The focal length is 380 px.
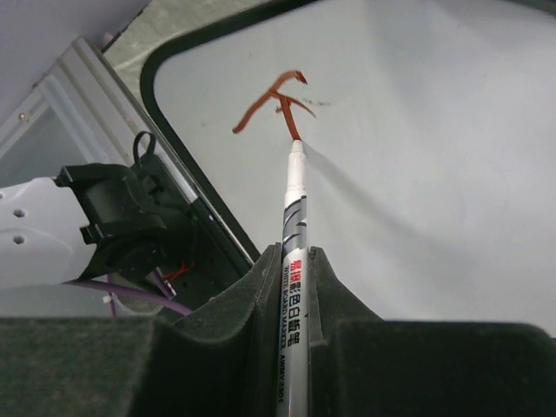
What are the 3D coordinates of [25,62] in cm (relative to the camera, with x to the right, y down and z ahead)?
(-31.3, -18.2, 49.3)

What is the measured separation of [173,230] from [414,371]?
353 millimetres

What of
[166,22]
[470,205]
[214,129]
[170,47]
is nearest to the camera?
[170,47]

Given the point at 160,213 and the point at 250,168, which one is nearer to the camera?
the point at 250,168

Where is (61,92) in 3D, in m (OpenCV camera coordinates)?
(-0.278, -0.149, 0.507)

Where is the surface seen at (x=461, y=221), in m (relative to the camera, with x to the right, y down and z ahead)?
(0.107, 0.008, 0.211)

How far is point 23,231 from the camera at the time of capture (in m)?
0.245

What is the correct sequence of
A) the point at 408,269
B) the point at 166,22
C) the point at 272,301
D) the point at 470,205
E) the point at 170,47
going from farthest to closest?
1. the point at 166,22
2. the point at 408,269
3. the point at 470,205
4. the point at 170,47
5. the point at 272,301

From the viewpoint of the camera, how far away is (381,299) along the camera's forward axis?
0.847ft

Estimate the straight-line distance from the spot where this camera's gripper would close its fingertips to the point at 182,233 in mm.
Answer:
253

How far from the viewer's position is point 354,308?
3.31 inches

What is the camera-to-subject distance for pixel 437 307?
9.94 inches

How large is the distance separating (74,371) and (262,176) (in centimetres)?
16.3

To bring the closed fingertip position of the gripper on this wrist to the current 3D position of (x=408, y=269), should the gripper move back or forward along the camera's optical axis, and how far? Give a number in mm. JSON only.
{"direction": "forward", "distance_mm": 91}

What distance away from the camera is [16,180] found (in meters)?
0.528

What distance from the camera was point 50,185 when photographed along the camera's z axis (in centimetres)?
27.3

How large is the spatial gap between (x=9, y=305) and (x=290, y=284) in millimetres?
528

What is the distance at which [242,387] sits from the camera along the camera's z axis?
63 millimetres

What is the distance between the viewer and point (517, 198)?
0.194 meters

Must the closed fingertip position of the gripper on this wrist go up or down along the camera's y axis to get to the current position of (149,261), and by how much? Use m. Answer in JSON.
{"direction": "down", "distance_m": 0.027}

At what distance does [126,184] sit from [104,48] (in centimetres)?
28.5

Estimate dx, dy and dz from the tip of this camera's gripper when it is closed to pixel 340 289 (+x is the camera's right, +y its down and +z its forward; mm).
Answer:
(9, 3, -53)

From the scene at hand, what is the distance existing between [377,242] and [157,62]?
15.8cm

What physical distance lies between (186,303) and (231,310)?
34.4cm

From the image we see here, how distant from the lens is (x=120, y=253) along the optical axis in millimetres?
297

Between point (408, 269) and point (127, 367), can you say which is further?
point (408, 269)

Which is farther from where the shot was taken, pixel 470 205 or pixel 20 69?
pixel 20 69
